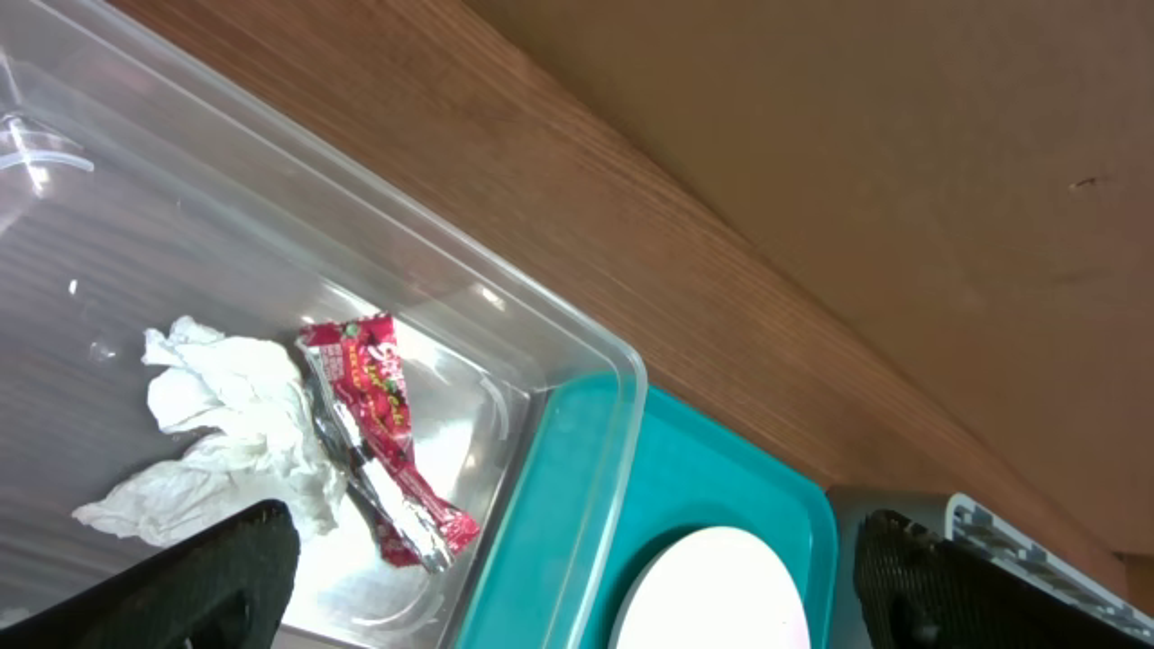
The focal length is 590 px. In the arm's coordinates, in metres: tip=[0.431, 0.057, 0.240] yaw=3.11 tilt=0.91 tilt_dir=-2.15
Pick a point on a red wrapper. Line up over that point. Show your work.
Red wrapper: pixel (377, 426)
Spot straight below the gripper: (308, 505)
Error right in the image: about 0.024 m
Error up in the image: about 0.037 m
Image right, in the arm's axes = (cos(yaw), sin(yaw)) = (cos(3.11), sin(3.11)) = (-1.000, 0.032)
Image up, in the arm's axes = (-sin(yaw), cos(yaw)) = (-0.032, -1.000)
Move = error right * image right + error up * image up = 0.024 * (-1.000, 0.032) + 0.037 * (-0.032, -1.000) = (-0.025, -0.036) m
Target = tip + move = (0.431, 0.057) + (-0.025, -0.036) = (0.406, 0.021) m
Length of the move = sqrt((-0.025)^2 + (-0.036)^2) = 0.044 m
Lined up before moving (within 0.02 m)? 0.044 >= 0.02, so no
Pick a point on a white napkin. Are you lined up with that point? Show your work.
White napkin: pixel (226, 426)
Spot straight below the gripper: (308, 505)
Error right in the image: about -0.039 m
Error up in the image: about 0.034 m
Image right, in the arm's axes = (cos(yaw), sin(yaw)) = (cos(3.11), sin(3.11)) = (-1.000, 0.032)
Image up, in the arm's axes = (-sin(yaw), cos(yaw)) = (-0.032, -1.000)
Move = error right * image right + error up * image up = -0.039 * (-1.000, 0.032) + 0.034 * (-0.032, -1.000) = (0.038, -0.035) m
Target = tip + move = (0.431, 0.057) + (0.038, -0.035) = (0.469, 0.022) m
Length of the move = sqrt(0.038^2 + (-0.035)^2) = 0.052 m
Lined up (within 0.02 m)? 0.052 >= 0.02, so no
